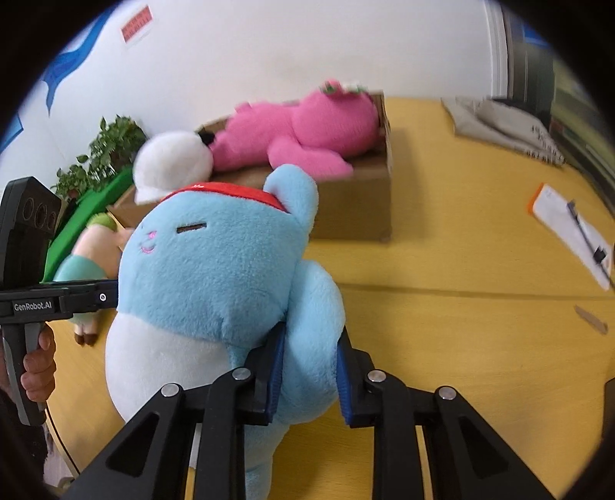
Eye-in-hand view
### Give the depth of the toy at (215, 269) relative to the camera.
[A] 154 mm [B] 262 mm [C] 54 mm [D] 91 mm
D

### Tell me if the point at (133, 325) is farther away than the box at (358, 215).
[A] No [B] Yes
A

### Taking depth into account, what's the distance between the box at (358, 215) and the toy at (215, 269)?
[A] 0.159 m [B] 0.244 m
A

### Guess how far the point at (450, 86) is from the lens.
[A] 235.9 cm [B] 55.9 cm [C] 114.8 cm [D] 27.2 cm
B

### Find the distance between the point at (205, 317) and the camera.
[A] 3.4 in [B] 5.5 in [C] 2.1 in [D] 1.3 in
A

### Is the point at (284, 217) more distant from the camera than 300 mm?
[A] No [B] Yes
A

